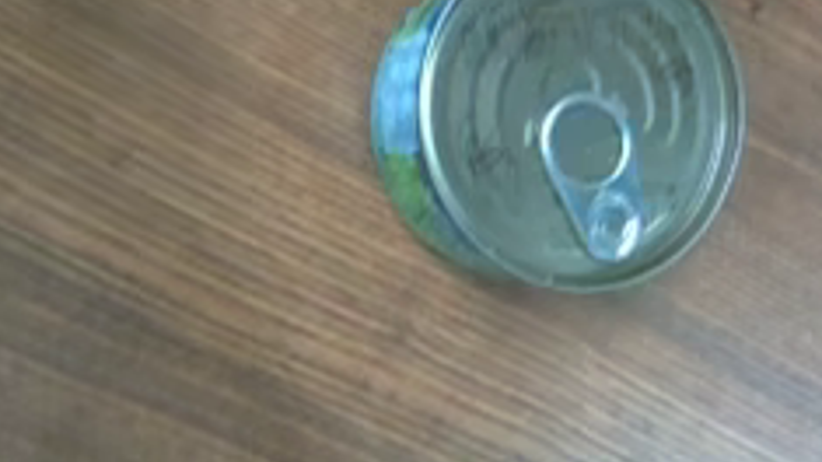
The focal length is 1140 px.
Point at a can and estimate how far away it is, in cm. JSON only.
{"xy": [557, 71], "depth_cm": 23.8}
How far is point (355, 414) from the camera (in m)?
0.260
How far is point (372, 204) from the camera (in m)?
0.261
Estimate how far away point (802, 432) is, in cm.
28.9
